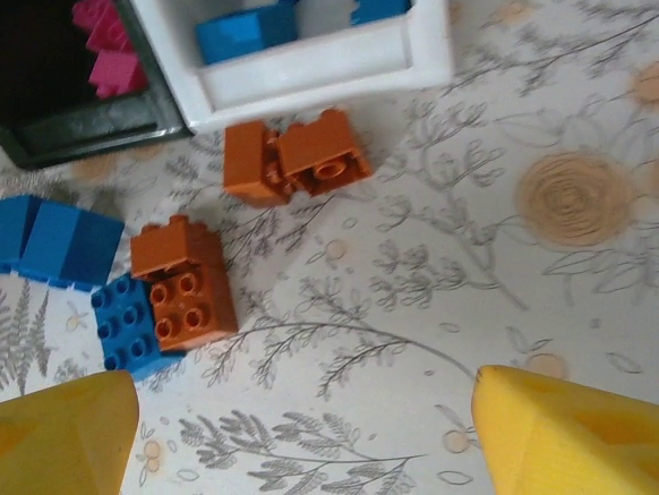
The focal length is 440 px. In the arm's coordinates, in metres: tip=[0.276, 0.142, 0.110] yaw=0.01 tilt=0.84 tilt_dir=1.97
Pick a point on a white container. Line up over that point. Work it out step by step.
White container: at (308, 70)
Where the gripper would land: (397, 380)
Offset right in the picture ≈ -0.017 m
Offset up in the picture ≈ 0.123 m
Picture right, in the arm's axes = (cos(yaw), sin(yaw)) = (cos(0.01), sin(0.01)) = (1.000, 0.010)
Picture up, in the arm's axes = (-sin(yaw), cos(yaw)) = (-0.010, 1.000)
Move = offset right × picture right + offset up × picture up = -0.017 × (1.000, 0.010) + 0.123 × (-0.010, 1.000) = (-0.018, 0.123) m
Target = tip + move = (0.276, 0.142) + (-0.018, 0.123) = (0.258, 0.265) m
Distance to move = √((-0.018)² + 0.123²) = 0.124 m
Lined up before the move (within 0.02 m)? 0.124 ≥ 0.02, so no
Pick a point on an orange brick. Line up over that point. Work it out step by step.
Orange brick: at (186, 280)
Where the gripper would land: (397, 380)
Offset right in the picture ≈ -0.087 m
Offset up in the picture ≈ 0.045 m
Picture right, in the arm's axes = (cos(yaw), sin(yaw)) = (cos(0.01), sin(0.01)) = (1.000, 0.010)
Picture up, in the arm's axes = (-sin(yaw), cos(yaw)) = (-0.010, 1.000)
Move = offset right × picture right + offset up × picture up = -0.087 × (1.000, 0.010) + 0.045 × (-0.010, 1.000) = (-0.087, 0.044) m
Target = tip + move = (0.276, 0.142) + (-0.087, 0.044) = (0.189, 0.186) m
Distance to move = √((-0.087)² + 0.044²) = 0.097 m
Lined up before the move (within 0.02 m)? 0.097 ≥ 0.02, so no
